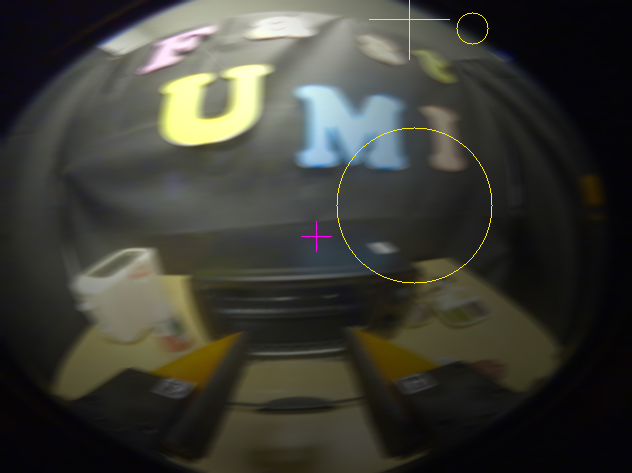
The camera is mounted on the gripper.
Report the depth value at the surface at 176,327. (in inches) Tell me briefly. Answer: Depth: 10.0 inches.
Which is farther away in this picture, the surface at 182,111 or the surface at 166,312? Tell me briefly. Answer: That would be the surface at 182,111.
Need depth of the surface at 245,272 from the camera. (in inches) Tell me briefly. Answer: Estimated at 10.6 inches.
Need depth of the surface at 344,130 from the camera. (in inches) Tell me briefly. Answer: 22.0 inches from the camera.
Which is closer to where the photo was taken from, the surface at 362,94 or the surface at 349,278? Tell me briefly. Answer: I'd say the surface at 349,278.
